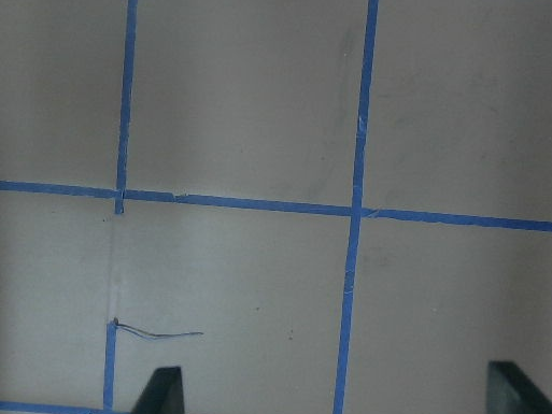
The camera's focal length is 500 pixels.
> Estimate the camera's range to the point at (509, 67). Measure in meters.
0.491 meters
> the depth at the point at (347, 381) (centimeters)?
52.9 centimeters
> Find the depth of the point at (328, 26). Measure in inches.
19.6 inches
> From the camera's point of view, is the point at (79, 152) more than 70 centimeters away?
nope
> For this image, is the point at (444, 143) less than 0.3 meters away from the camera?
nope
